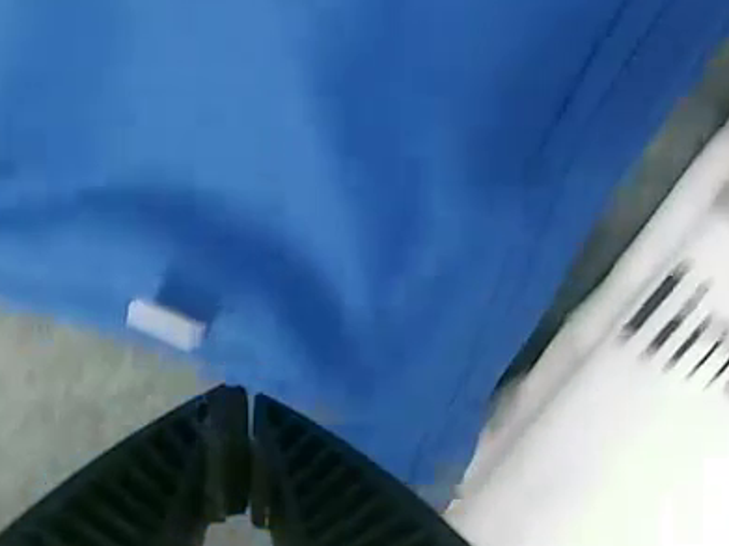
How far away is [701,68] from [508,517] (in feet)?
0.35

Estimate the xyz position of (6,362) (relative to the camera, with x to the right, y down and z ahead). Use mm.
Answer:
(-92, 23, 210)

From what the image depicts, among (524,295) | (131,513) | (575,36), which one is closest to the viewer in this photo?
(131,513)

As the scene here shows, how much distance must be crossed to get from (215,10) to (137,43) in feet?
0.06

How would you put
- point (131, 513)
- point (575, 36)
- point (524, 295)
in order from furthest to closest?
point (524, 295) > point (575, 36) > point (131, 513)

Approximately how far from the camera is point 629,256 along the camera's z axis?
185 mm

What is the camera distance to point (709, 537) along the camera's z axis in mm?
207

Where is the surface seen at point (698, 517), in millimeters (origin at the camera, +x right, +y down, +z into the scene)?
(78, 58, 205)

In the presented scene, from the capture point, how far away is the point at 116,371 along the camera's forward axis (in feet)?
0.69

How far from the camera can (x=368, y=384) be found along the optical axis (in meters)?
0.20

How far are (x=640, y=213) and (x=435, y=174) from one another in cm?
4.6

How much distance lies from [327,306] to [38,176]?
7.1 centimetres

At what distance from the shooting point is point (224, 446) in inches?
4.74

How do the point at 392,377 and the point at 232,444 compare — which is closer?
the point at 232,444

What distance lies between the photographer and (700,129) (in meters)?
0.18

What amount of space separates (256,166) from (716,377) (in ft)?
0.36

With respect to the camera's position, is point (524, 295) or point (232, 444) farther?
point (524, 295)

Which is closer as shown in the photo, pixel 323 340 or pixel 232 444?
pixel 232 444

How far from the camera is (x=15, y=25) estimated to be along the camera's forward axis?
6.60 inches

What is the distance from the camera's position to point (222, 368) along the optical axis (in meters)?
0.20

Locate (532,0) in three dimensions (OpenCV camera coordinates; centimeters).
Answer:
(3.1, -5.1, 16.1)

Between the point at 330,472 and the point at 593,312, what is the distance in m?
0.09

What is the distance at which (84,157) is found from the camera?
179mm
